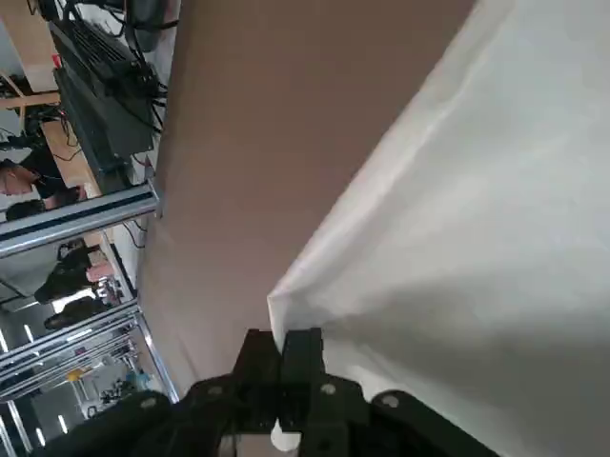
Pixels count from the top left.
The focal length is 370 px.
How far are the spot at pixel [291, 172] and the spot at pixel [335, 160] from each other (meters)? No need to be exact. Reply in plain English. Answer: Just about 0.05 meters.
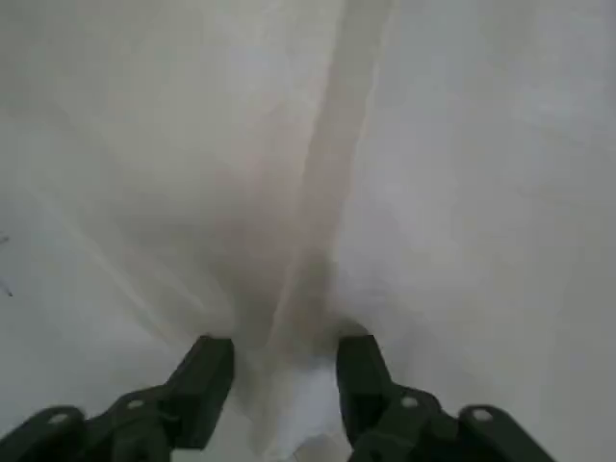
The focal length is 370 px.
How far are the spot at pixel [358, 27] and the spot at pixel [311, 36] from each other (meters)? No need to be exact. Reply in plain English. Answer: Just about 0.02 meters.
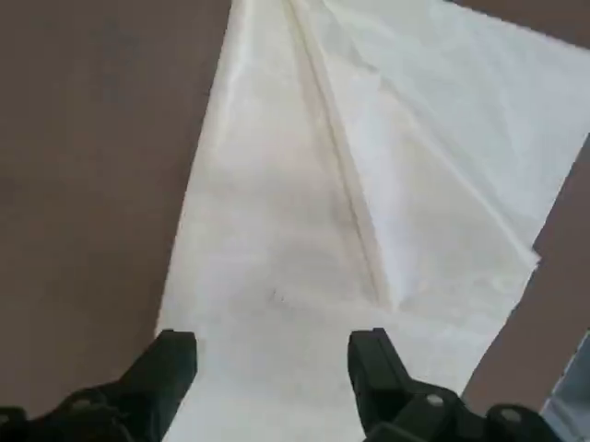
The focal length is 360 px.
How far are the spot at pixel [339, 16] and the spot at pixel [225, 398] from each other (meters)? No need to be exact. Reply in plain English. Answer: Just about 0.52 meters.
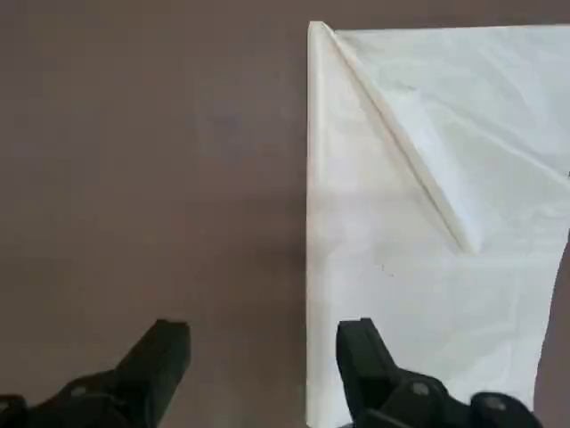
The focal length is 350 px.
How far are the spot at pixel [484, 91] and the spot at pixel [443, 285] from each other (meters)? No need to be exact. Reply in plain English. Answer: Just about 0.33 meters.
